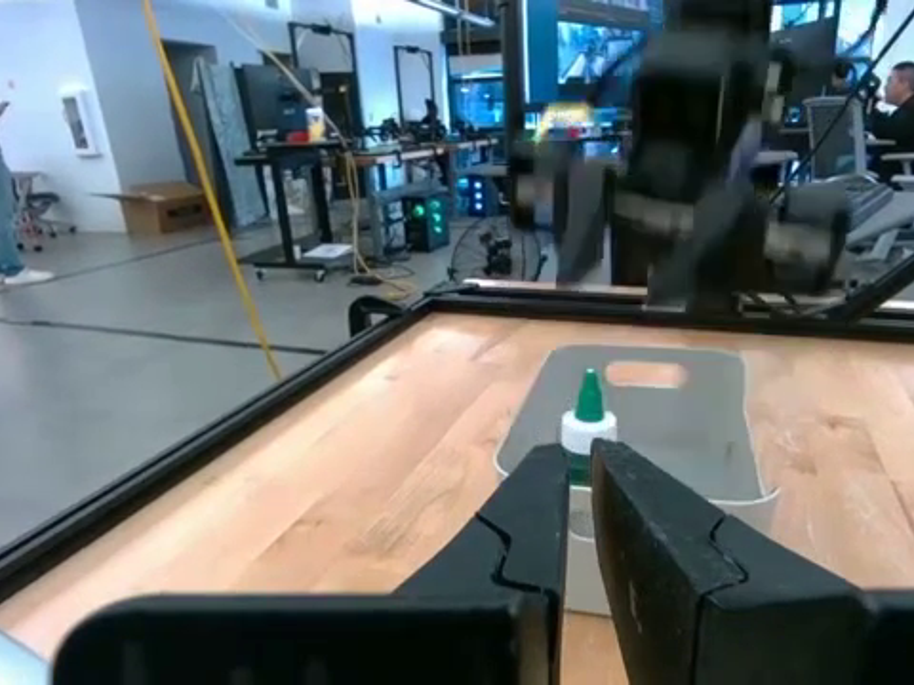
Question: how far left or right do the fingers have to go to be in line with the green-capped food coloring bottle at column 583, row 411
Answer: 2.3 centimetres right

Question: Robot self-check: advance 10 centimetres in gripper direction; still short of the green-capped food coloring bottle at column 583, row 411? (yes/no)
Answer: yes

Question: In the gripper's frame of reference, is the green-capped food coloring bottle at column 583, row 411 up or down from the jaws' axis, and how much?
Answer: 7.9 centimetres down

